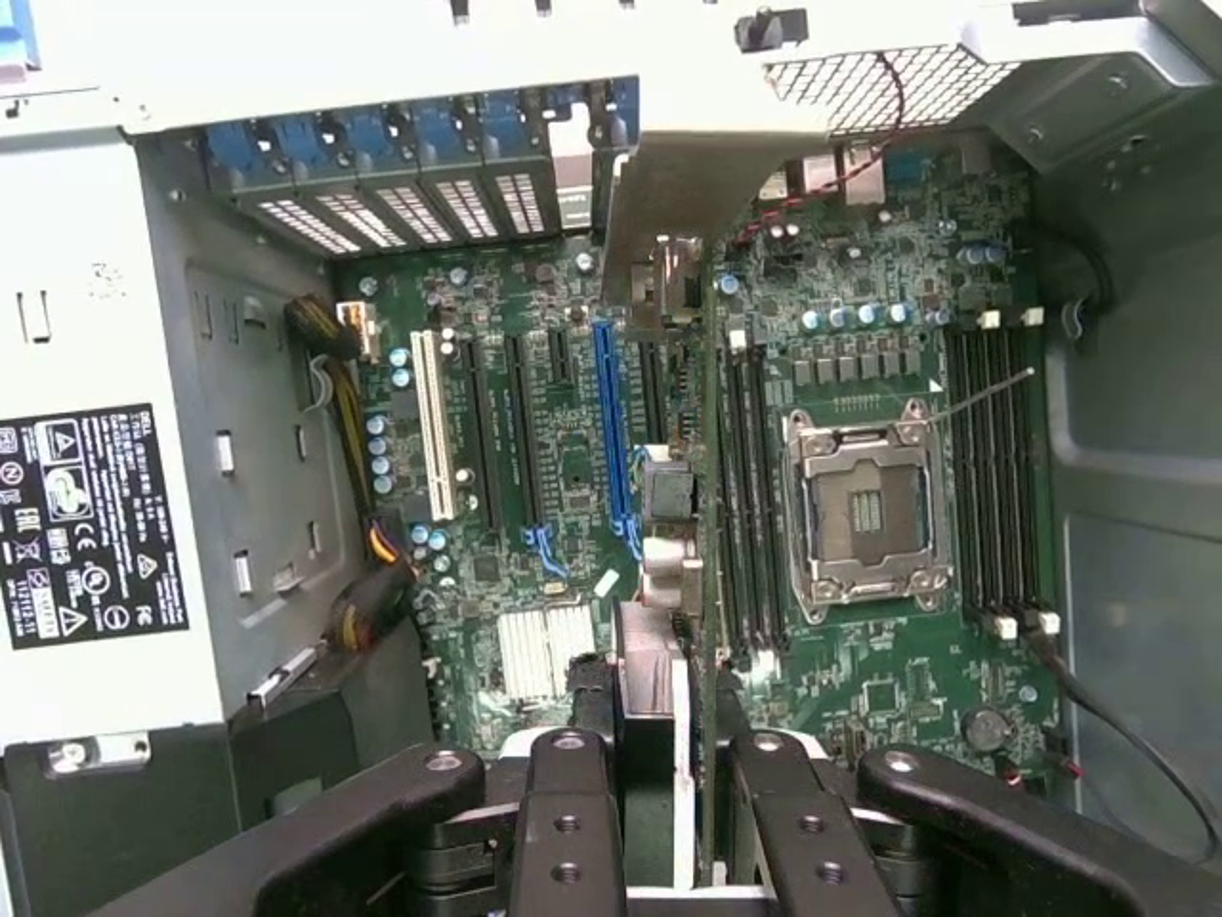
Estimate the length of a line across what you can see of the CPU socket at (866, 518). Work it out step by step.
True span ≈ 8.2 cm
Edge pixels: (859, 427), (873, 598)
Span in pixels = √((873 - 859)² + (598 - 427)²) = 172 px
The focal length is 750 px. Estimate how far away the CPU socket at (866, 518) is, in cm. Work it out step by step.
Distance from the camera = focal length · true span / span in pixels = 750 · 8.2 / 172 = 35.8 cm
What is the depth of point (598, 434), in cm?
35.3
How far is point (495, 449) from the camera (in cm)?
35.1
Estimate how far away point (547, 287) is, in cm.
34.8
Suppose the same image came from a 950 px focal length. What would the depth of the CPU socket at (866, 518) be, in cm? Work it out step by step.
Distance from the camera = focal length · true span / span in pixels = 950 · 8.2 / 172 = 45.3 cm
